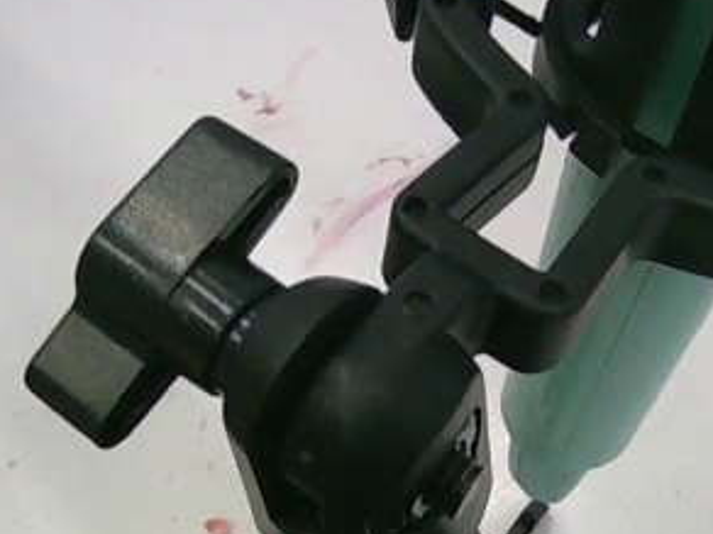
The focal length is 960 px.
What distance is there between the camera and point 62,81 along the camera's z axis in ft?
1.713

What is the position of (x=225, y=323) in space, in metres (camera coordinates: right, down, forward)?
(-0.012, 0.005, 0.090)

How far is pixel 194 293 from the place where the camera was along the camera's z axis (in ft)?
0.300

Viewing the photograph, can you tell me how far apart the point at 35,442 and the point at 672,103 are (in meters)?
0.363

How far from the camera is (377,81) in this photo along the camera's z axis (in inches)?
19.13

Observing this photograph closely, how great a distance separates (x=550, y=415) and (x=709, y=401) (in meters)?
0.201

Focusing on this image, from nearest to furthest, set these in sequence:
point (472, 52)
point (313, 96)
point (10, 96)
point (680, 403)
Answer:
point (472, 52), point (680, 403), point (313, 96), point (10, 96)

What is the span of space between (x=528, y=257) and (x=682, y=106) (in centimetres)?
29.6

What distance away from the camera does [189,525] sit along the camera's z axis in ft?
1.308

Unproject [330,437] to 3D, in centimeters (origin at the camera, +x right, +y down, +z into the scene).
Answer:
(-0.2, 1.5, 8.3)

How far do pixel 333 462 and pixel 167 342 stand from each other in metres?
0.021

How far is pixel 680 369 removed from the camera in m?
0.390

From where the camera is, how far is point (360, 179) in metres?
0.462

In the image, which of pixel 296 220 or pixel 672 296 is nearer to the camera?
pixel 672 296

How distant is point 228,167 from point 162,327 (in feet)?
0.059

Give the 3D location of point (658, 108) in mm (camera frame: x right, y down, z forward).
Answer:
(43, -23, 137)

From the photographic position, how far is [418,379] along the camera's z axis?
0.086 m

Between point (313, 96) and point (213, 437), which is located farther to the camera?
point (313, 96)

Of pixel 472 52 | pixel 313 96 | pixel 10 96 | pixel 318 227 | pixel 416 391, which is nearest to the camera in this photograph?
pixel 416 391

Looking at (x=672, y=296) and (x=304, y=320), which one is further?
(x=672, y=296)

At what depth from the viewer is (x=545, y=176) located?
44.5 cm

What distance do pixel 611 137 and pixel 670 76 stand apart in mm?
13

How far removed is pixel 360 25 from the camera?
0.504 m
